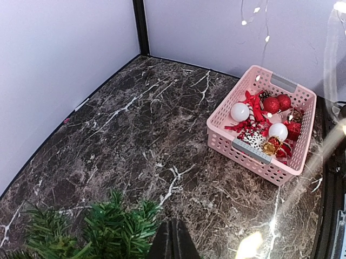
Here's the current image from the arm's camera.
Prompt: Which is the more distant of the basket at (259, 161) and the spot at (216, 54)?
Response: the spot at (216, 54)

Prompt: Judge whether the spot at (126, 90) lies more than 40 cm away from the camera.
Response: yes

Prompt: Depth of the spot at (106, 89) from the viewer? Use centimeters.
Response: ~57.6 cm

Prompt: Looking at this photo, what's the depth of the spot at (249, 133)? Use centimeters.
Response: ~40.5 cm

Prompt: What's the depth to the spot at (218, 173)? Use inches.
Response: ~14.6 in

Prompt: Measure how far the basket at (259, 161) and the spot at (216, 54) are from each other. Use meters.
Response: ~0.458 m

